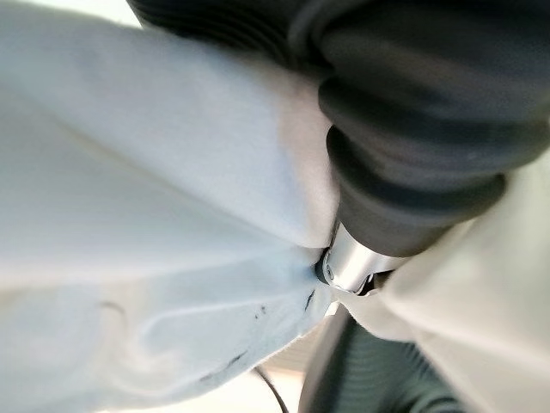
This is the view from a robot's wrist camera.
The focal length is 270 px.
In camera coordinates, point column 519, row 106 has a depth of 5.3 cm.
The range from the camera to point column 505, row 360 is 8.2 cm.
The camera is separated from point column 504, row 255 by 7.5 cm.
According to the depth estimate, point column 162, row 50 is 7.2 cm from the camera.
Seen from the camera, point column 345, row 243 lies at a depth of 7.8 cm.
